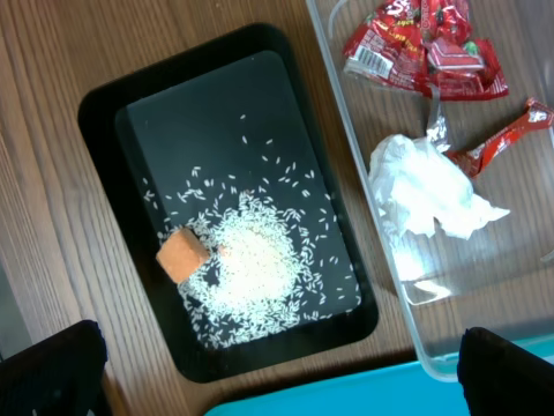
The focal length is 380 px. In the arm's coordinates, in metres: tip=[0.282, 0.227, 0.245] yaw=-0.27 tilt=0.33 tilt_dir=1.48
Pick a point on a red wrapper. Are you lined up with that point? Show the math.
Red wrapper: at (413, 28)
Going straight down, the gripper lands at: (299, 212)
Error right in the picture ≈ 0.088 m
Error up in the picture ≈ 0.151 m
Picture right, in the arm's axes = (cos(yaw), sin(yaw)) = (cos(-0.27), sin(-0.27)) = (0.964, -0.267)
Picture up, in the arm's axes = (-sin(yaw), cos(yaw)) = (0.267, 0.964)
Move = error right × picture right + error up × picture up = 0.088 × (0.964, -0.267) + 0.151 × (0.267, 0.964) = (0.125, 0.122) m
New position = tip + move = (0.282, 0.227) + (0.125, 0.122) = (0.407, 0.349) m
Distance to move = √(0.125² + 0.122²) = 0.175 m
Lined up (within 0.02 m)? 0.175 ≥ 0.02, so no
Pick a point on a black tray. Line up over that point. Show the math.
Black tray: at (132, 110)
Going straight down, the gripper lands at: (299, 212)
Error right in the picture ≈ -0.153 m
Error up in the picture ≈ 0.089 m
Picture right, in the arm's axes = (cos(yaw), sin(yaw)) = (cos(-0.27), sin(-0.27)) = (0.964, -0.267)
Picture up, in the arm's axes = (-sin(yaw), cos(yaw)) = (0.267, 0.964)
Move = error right × picture right + error up × picture up = -0.153 × (0.964, -0.267) + 0.089 × (0.267, 0.964) = (-0.124, 0.127) m
New position = tip + move = (0.282, 0.227) + (-0.124, 0.127) = (0.158, 0.354) m
Distance to move = √((-0.124)² + 0.127²) = 0.177 m
Lined up already (within 0.02 m)? 0.177 ≥ 0.02, so no
